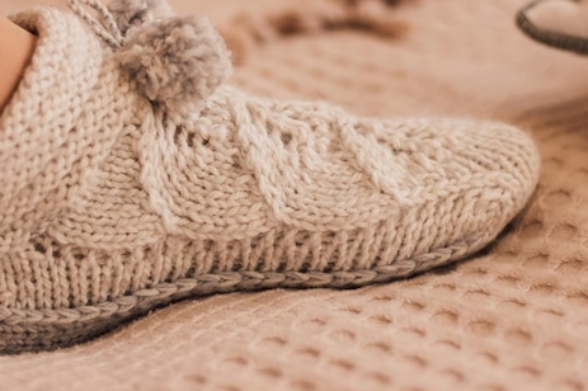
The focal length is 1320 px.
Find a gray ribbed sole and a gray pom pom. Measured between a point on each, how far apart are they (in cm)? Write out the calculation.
Gray ribbed sole: pixel (95, 318), depth: about 46.2 cm
Gray pom pom: pixel (175, 61), depth: about 45.4 cm
Offset across the image: about 9.3 cm
Depth offset = 46.2 - 45.4 = 0.8 cm
Total distance = sqrt(offset across the image^2 + depth offset^2) = sqrt(9.3^2 + 0.8^2) = 9.3 cm
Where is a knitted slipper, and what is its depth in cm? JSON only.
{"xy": [163, 194], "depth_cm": 45.9}
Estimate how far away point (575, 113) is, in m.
0.570
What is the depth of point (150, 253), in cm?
46.3
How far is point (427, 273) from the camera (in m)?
0.485
